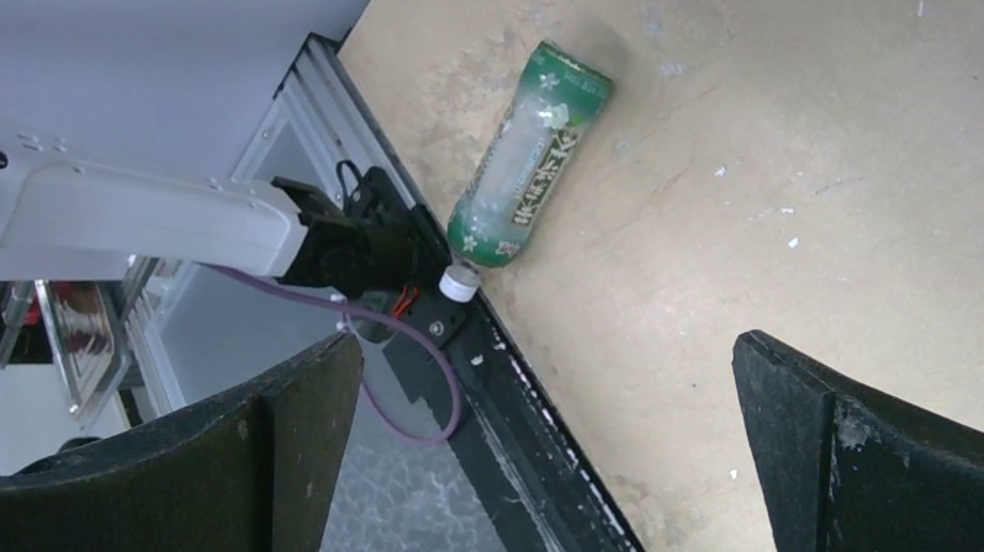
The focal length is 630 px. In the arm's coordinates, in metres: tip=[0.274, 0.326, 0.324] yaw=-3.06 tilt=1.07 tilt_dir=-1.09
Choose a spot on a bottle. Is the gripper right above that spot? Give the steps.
Bottle: pixel (564, 91)
Spot straight below the gripper: (829, 317)
Offset right in the picture ≈ -0.161 m
Offset up in the picture ≈ 0.162 m
Picture right, in the arm's axes = (cos(yaw), sin(yaw)) = (cos(-3.06), sin(-3.06)) = (-0.997, -0.082)
Picture up, in the arm's axes = (-sin(yaw), cos(yaw)) = (0.082, -0.997)
Move = offset right · picture right + offset up · picture up = -0.161 · (-0.997, -0.082) + 0.162 · (0.082, -0.997) = (0.174, -0.148) m
Target = tip + move = (0.274, 0.326) + (0.174, -0.148) = (0.448, 0.178) m
Distance to move = √(0.174² + (-0.148)²) = 0.228 m
Lined up (within 0.02 m)? 0.228 ≥ 0.02, so no
